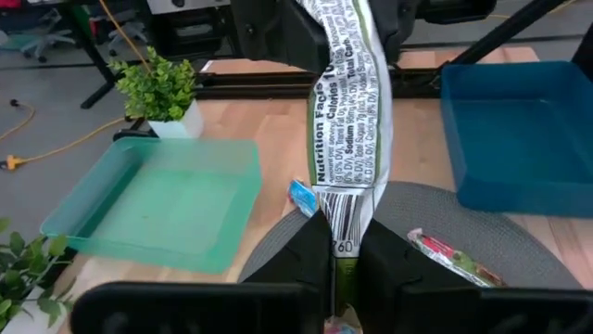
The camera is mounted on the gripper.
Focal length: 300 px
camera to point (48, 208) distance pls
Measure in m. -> Close to 1.738 meters.
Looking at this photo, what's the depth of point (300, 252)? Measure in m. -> Approximately 0.071 meters.
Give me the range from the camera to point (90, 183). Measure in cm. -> Close to 45.1 centimeters.
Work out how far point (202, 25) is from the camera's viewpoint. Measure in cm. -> Close to 16.1 centimeters.
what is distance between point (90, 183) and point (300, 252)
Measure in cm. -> Roughly 49.6 centimeters.
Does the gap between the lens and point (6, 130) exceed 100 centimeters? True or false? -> true
